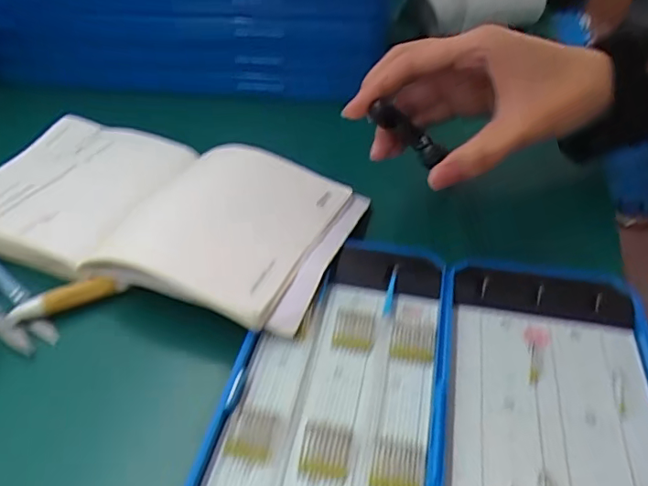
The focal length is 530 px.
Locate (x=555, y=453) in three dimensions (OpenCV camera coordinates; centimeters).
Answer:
(8.9, 8.1, 21.0)

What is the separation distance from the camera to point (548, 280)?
27.4 centimetres

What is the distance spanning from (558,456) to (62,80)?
0.505 m

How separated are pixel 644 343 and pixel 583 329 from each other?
25 millimetres

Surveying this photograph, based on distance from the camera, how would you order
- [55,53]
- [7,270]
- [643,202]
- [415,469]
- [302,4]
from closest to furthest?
[415,469] → [7,270] → [643,202] → [302,4] → [55,53]

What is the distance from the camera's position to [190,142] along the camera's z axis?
0.482 metres

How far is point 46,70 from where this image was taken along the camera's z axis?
0.491m

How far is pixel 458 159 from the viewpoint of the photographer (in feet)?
0.884

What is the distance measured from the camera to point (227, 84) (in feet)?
1.537

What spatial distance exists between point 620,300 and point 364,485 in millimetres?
156

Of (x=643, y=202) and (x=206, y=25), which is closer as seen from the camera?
(x=643, y=202)

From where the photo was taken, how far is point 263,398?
0.226 metres

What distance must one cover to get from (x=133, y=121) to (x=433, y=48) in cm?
30.8

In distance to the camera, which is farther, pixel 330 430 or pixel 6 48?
pixel 6 48

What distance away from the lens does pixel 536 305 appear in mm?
267

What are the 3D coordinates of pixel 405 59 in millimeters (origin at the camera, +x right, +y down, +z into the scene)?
(45, -100, 287)

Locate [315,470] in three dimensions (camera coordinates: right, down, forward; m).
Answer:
(-0.004, 0.088, 0.205)

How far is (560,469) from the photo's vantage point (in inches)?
8.09

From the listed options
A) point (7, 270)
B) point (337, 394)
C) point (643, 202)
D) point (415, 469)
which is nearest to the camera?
point (415, 469)

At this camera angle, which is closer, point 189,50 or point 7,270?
point 7,270

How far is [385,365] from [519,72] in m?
0.167

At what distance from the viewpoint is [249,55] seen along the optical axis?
44.7 cm

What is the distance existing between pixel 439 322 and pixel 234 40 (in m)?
0.310
